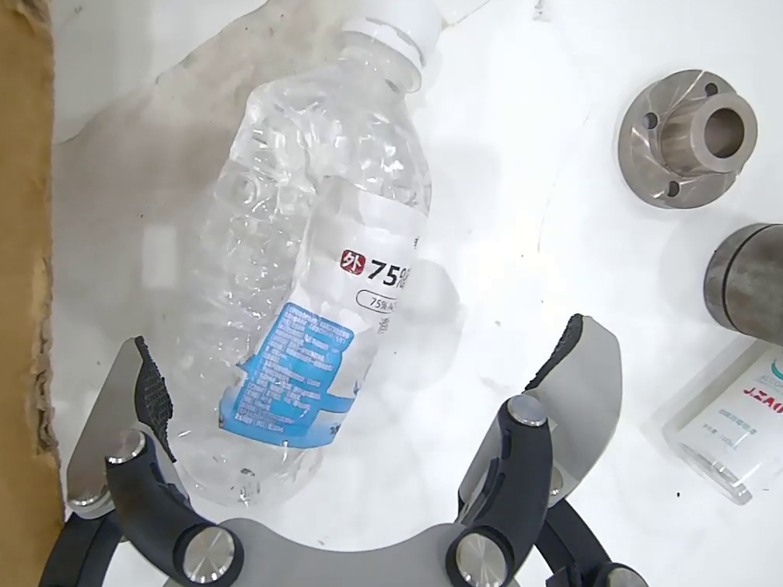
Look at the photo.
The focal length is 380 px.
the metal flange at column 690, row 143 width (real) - 2.0 inches.
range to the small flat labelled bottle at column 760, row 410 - 6.0 inches.
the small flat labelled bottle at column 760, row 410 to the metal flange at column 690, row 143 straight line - 4.8 inches.
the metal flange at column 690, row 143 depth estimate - 5.2 inches.
